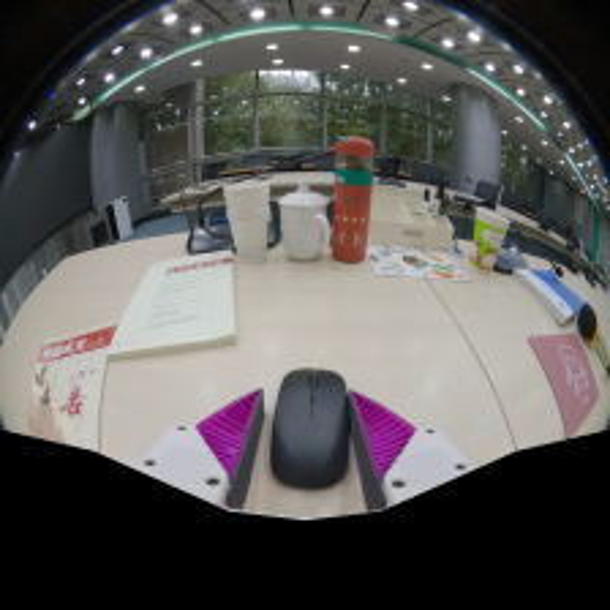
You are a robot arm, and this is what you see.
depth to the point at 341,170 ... 341 millimetres
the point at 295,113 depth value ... 3719 millimetres
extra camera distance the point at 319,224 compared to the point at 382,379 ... 153 millimetres
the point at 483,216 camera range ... 357 millimetres
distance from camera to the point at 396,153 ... 4345 millimetres
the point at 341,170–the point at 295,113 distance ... 5039 millimetres
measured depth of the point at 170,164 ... 3866 millimetres
